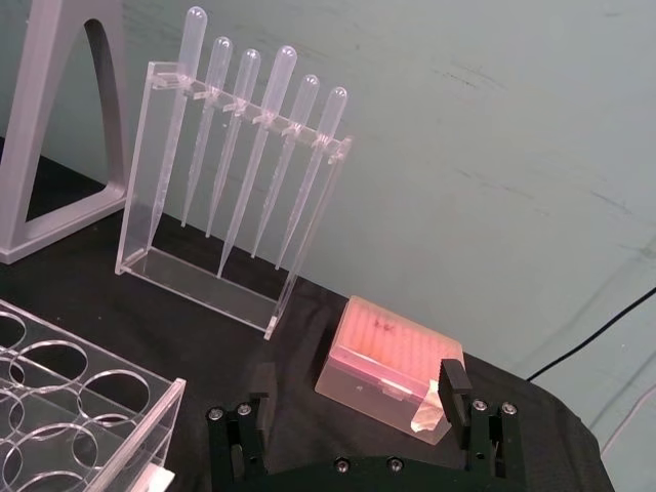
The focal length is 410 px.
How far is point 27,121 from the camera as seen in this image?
11.78 inches

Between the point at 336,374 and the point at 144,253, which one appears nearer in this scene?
the point at 336,374

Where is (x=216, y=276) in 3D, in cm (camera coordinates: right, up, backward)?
(-10.7, -2.8, -39.0)

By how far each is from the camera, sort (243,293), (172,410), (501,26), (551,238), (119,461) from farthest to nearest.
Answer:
(551,238) > (501,26) > (243,293) > (172,410) > (119,461)

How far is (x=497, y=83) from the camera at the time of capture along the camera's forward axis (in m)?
0.651

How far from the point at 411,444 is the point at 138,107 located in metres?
0.758

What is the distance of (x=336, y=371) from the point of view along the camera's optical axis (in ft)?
1.090

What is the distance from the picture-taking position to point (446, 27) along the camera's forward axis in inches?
24.64

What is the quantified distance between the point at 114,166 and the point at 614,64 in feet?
2.336

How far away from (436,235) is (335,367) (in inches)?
20.65

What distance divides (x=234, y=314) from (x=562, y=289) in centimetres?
68.2

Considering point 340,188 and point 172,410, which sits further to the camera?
point 340,188

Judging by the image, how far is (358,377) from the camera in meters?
0.331

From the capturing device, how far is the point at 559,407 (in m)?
0.483

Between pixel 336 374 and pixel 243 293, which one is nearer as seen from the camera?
pixel 336 374

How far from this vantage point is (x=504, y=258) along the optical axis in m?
0.789

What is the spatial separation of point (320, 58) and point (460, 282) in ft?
1.665

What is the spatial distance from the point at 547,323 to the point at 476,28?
23.04 inches

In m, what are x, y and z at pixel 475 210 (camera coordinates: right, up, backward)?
(0.279, 0.068, -0.761)

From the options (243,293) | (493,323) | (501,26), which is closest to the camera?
(243,293)

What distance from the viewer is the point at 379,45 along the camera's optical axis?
2.147ft

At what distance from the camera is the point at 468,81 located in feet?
2.157

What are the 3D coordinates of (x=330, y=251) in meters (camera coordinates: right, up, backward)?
(0.007, -0.010, -0.855)
